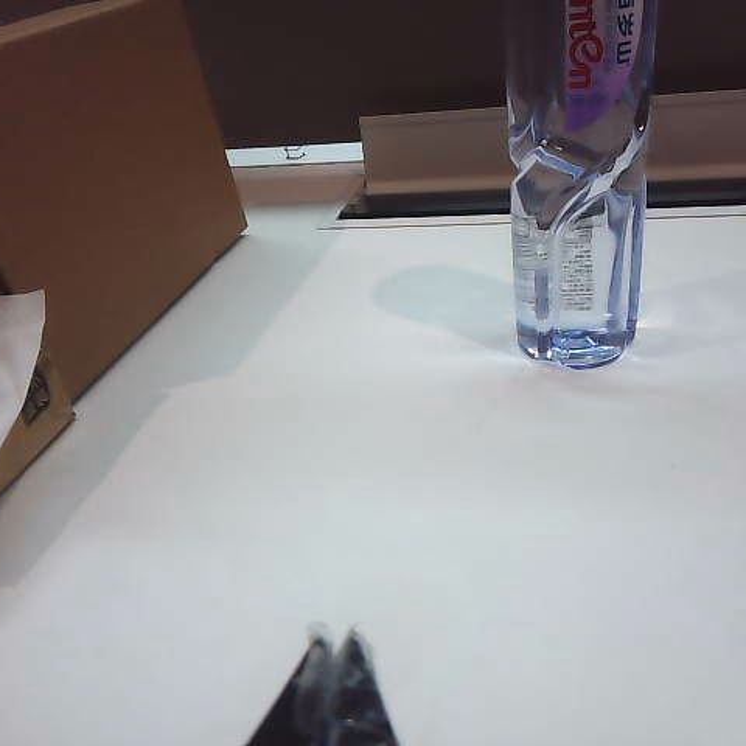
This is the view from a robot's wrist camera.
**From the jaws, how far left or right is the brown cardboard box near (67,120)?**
6.9 in to the left, approximately.

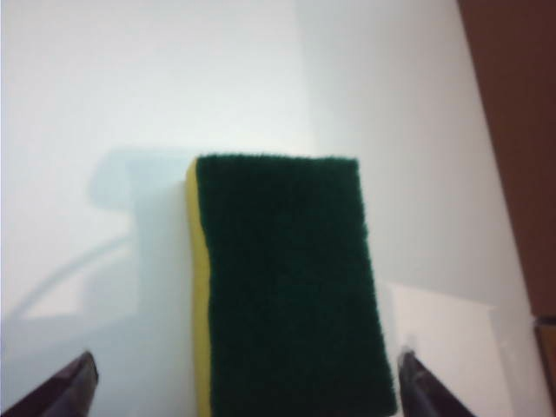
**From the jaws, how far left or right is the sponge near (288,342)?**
0.4 in to the right, approximately.

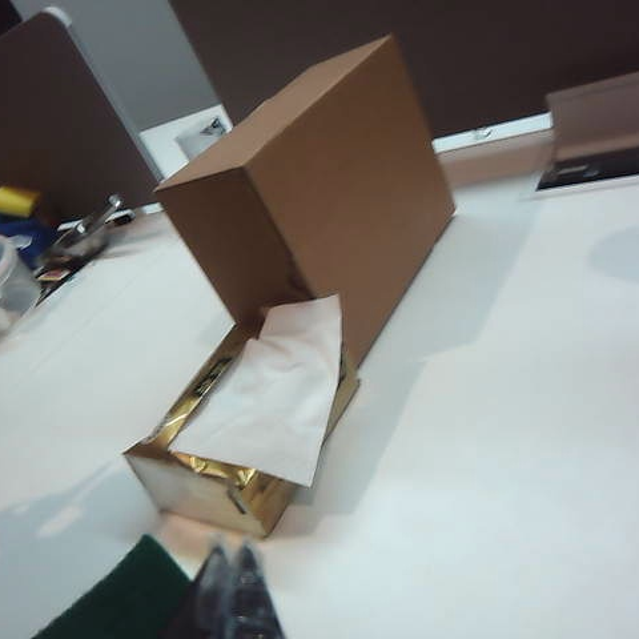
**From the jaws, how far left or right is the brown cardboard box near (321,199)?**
0.9 in to the right, approximately.

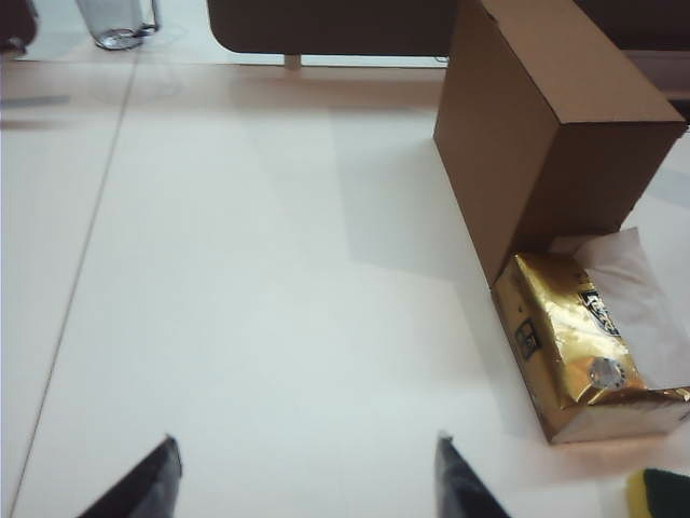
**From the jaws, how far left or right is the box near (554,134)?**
5.5 in to the right, approximately.

